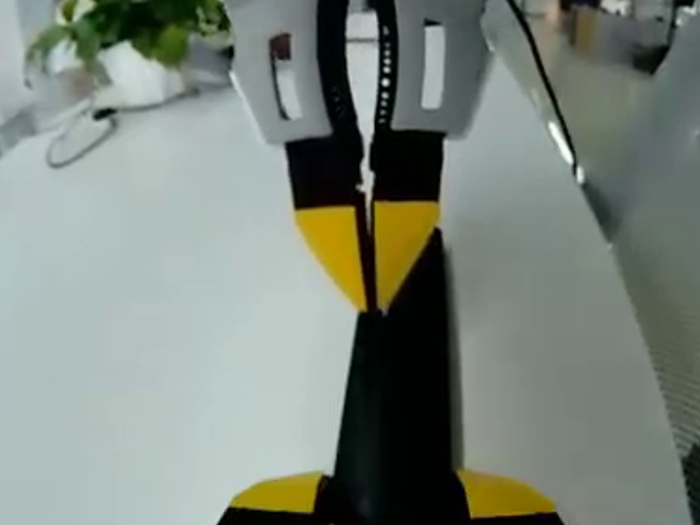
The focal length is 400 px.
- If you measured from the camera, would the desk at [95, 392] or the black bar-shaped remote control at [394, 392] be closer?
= black bar-shaped remote control
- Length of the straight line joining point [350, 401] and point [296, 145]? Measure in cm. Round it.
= 9
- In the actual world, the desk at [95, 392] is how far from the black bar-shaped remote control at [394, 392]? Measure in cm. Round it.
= 15
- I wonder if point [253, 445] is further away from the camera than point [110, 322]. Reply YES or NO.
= NO.
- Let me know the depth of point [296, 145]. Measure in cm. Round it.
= 12
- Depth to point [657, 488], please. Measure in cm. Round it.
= 9
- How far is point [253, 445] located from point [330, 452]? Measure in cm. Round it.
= 3
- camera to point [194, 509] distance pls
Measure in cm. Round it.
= 12
